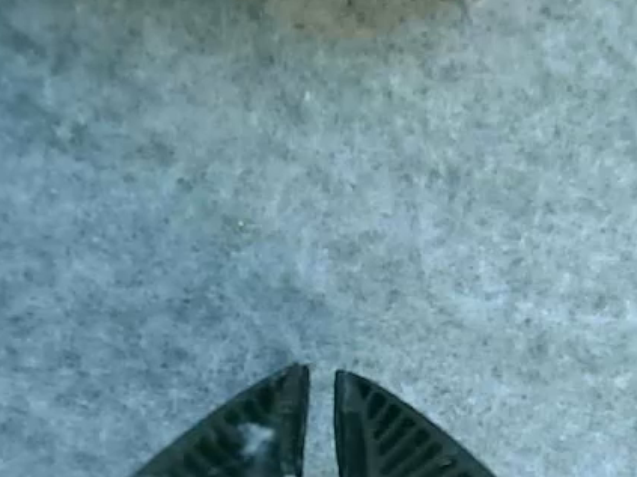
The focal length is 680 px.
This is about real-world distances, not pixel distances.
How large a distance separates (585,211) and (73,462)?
11.2 cm

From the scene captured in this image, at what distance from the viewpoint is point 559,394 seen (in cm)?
13.4

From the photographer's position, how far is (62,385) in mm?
130

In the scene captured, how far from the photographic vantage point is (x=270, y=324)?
0.133 meters

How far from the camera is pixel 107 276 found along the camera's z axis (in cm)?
13.4

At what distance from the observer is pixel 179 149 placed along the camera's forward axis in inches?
5.40

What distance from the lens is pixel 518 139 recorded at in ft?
0.459

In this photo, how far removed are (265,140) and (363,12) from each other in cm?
3.4

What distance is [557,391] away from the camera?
0.134 meters

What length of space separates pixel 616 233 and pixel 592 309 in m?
0.017

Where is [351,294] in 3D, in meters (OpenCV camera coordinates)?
(0.007, 0.011, 0.135)

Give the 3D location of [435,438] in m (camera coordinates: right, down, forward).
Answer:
(0.018, 0.031, 0.102)

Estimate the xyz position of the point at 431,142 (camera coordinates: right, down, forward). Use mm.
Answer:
(23, -20, 139)

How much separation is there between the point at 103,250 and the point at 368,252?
0.051 metres

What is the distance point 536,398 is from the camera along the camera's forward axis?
13.4 centimetres

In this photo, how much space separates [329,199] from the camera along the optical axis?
137 mm

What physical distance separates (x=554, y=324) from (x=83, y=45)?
110 millimetres

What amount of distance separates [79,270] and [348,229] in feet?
0.171
